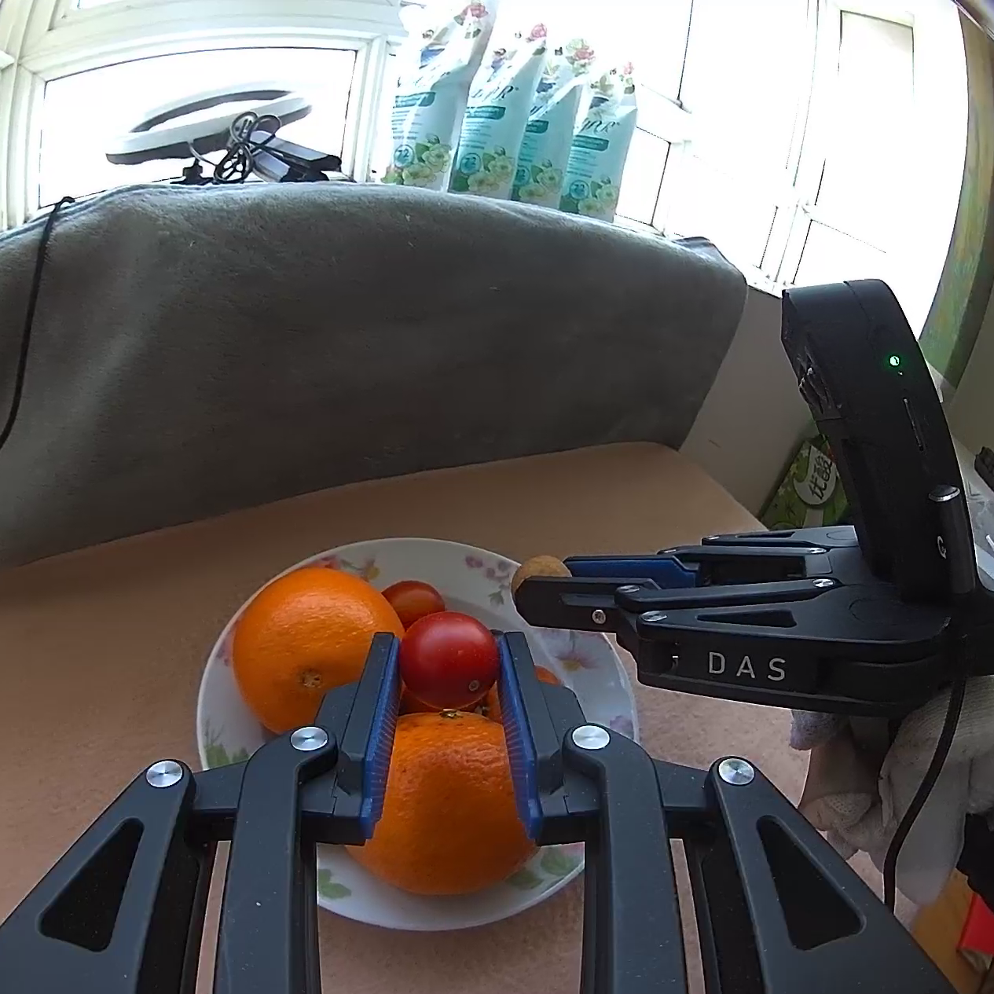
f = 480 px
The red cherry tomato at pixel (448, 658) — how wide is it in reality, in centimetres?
Roughly 2.3 centimetres
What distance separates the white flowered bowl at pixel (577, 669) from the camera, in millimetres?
Roughly 207 millimetres
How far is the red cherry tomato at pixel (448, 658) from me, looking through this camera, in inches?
Roughly 4.2 inches
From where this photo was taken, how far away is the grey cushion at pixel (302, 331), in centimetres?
Roughly 20.7 centimetres
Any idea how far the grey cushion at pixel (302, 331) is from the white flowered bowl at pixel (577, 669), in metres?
Roughly 0.201 metres
